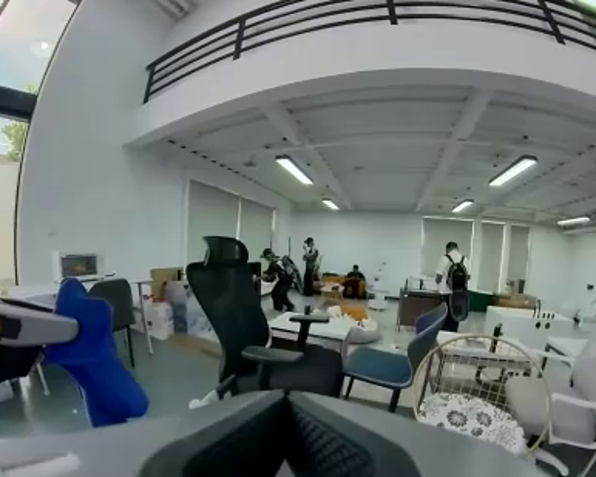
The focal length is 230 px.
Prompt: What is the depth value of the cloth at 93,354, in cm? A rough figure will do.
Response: 17 centimetres.

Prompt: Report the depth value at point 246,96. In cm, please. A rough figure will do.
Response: 187 centimetres.

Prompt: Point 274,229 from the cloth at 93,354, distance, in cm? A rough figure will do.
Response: 612 centimetres.

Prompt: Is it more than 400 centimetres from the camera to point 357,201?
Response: Yes.

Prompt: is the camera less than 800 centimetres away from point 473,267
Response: Yes.

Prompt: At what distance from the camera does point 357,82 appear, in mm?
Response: 1642 millimetres.

